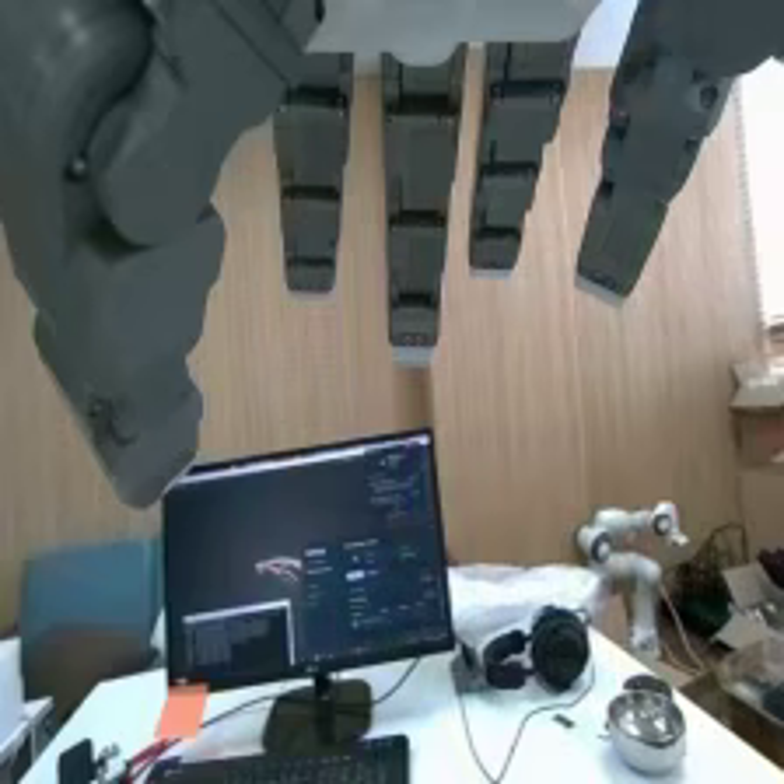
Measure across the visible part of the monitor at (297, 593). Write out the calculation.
Actual span ~ 54.3 cm
Edge pixels: (166, 607), (444, 579)
Span in the image = sqrt((444 - 166)**2 + (607 - 579)**2) = 279 px
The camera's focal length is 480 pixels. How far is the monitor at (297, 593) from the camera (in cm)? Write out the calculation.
Depth = focal length * actual span / span in the image = 480 * 54.3 / 279 = 93.4 cm
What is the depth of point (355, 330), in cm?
272.3
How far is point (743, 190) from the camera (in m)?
3.095
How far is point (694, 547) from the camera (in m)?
2.930
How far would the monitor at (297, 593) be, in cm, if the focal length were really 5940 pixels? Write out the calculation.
Depth = focal length * actual span / span in the image = 5940 * 54.3 / 279 = 1156.1 cm
